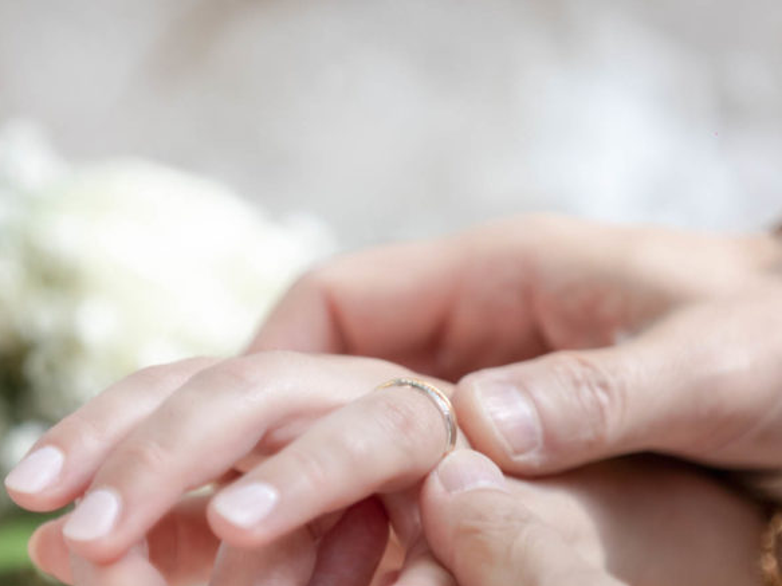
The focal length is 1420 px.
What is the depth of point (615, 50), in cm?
58.5
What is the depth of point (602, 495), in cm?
37.4
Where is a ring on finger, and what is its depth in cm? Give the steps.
Position in the image: (439, 405)
Edges: (393, 378), (458, 432)
Span in the image = √((458 − 393)² + (432 − 378)²) = 85 px
True span ≈ 2.0 cm
Distance = focal length × true span / span in the image = 1420 × 2.0 / 85 = 33.4 cm
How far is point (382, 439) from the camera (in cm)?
31.3
